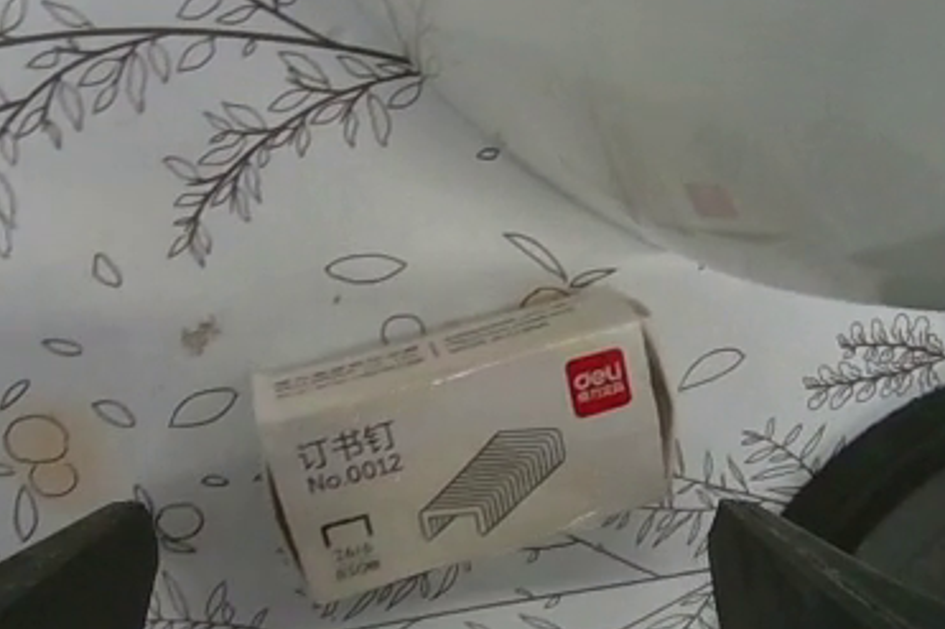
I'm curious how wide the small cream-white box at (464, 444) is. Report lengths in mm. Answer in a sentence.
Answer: To grasp the small cream-white box at (464, 444), the gripper must open about 34 millimetres.
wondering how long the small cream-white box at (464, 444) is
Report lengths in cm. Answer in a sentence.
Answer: A ruler laid along the small cream-white box at (464, 444) would read about 5.8 centimetres.
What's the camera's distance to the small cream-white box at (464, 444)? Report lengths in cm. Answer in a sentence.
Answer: Along the camera's viewing axis, the small cream-white box at (464, 444) is 13.9 centimetres out.
